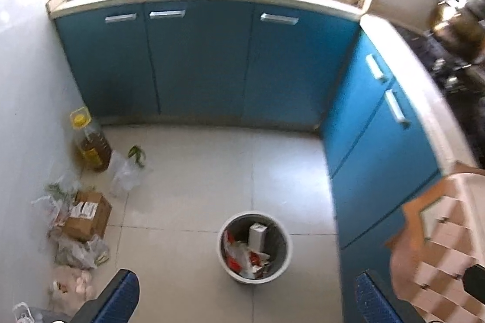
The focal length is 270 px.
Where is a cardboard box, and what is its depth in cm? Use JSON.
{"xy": [88, 214], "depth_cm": 94.0}
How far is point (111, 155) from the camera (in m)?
1.170
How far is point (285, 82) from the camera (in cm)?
106.5
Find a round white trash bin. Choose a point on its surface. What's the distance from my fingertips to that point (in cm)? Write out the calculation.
Where the fingertips would meet: at (244, 261), depth ~ 13.1 cm
Round white trash bin: at (278, 273), depth ~ 79.7 cm
Ahead = object depth - fingertip depth = 79.7 - 13.1 = 66.6 cm
Right of the fingertips ~ 10.7 cm
Down from the fingertips ~ 21.8 cm
Total distance = sqrt(ahead**2 + right**2 + down**2) = sqrt(66.6**2 + 10.7**2 + 21.8**2) = 70.9 cm
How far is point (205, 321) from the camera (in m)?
0.928
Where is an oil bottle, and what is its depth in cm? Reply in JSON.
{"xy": [92, 147], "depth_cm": 104.5}
